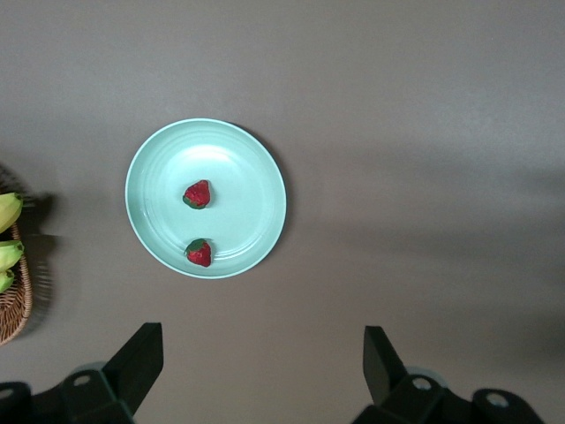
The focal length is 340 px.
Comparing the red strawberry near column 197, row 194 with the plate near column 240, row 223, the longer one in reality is the plate.
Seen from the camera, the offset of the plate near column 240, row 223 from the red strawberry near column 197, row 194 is 0.048 metres to the right, 0.034 metres down and 0.030 metres forward.
